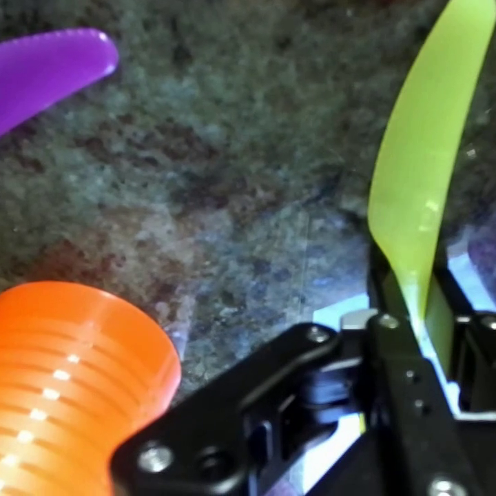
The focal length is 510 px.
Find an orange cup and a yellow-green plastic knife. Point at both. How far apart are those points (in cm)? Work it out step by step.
Orange cup: at (45, 386), depth ≈ 14.9 cm
Yellow-green plastic knife: at (430, 131), depth ≈ 14.0 cm
Gap in the image plane ≈ 13.3 cm
Depth gap = 14.9 - 14.0 = 0.9 cm
Straight-line distance = √(gap in the image plane² + depth gap²) = √(13.3² + 0.9²) = 13.3 cm
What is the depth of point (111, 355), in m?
0.167
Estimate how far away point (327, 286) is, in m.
0.175
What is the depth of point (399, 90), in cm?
13.7
